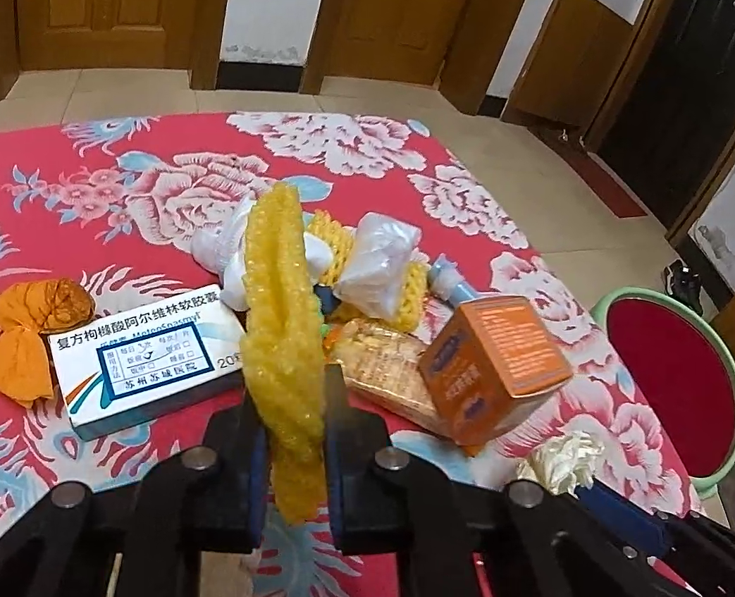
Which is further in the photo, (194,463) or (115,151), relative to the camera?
(115,151)

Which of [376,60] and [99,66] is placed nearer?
[99,66]

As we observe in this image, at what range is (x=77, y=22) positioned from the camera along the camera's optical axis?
1171mm

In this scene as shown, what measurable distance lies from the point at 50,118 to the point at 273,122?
130.1 cm

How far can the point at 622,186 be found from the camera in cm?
224.0

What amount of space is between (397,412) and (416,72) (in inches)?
88.62

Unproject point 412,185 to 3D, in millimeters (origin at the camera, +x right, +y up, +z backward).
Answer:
(40, 95, -357)

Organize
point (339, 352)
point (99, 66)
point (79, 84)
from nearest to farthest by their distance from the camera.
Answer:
1. point (339, 352)
2. point (79, 84)
3. point (99, 66)

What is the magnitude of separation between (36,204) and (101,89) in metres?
1.495

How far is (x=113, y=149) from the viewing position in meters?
0.273

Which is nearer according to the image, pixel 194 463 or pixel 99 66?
pixel 194 463

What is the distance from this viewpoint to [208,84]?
4.737 ft

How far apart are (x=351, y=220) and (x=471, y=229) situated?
0.104 metres

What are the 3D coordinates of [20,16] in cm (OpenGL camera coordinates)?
(-134.7, 112.1, -102.3)

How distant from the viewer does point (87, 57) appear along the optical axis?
1300mm

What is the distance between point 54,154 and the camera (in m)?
0.250

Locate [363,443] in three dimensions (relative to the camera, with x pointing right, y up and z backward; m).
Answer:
(0.000, -0.030, -0.086)

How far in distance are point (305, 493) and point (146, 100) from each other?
161.1cm

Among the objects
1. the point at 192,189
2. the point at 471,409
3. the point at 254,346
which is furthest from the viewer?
the point at 192,189

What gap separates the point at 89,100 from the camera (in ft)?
3.946

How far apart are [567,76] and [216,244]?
2492mm

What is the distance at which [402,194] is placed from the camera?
34.2 centimetres

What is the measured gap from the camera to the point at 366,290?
0.696 feet
